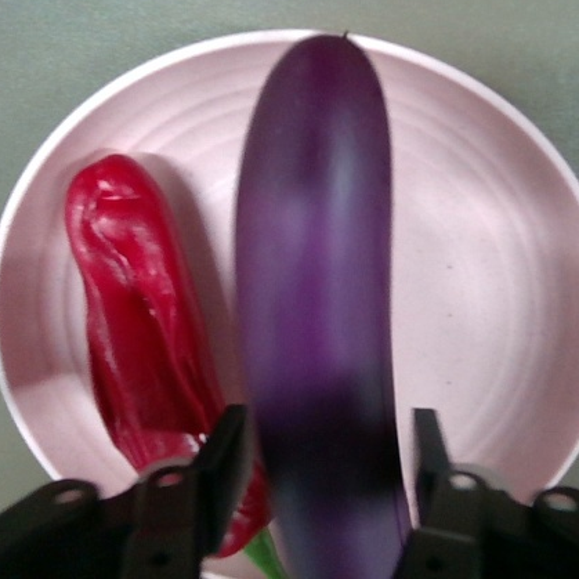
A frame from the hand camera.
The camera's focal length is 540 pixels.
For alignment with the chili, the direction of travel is left.
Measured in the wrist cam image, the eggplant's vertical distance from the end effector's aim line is 0.061 meters up.
